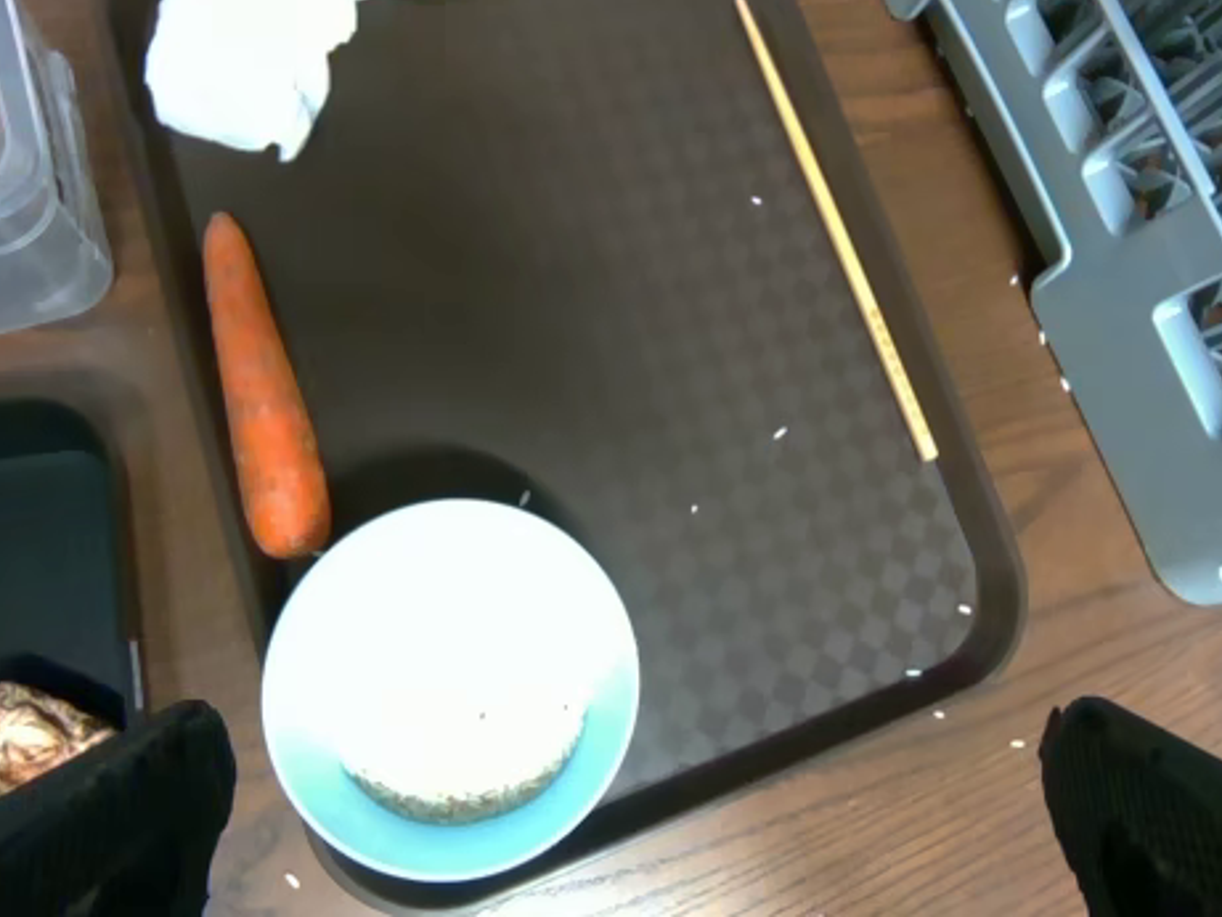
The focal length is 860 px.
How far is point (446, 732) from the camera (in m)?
0.305
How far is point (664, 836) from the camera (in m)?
0.330
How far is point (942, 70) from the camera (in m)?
0.444
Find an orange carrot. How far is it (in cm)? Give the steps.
Pixel: (279, 470)
Edges: (223, 392), (293, 377)
Size in the image = sqrt((293 - 223)^2 + (392 - 377)^2) = 72 px
True size ≈ 2.4 cm
Depth = focal length * true size / size in the image = 860 * 2.4 / 72 = 28.7 cm
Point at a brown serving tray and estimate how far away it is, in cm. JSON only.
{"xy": [568, 319], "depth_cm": 36.4}
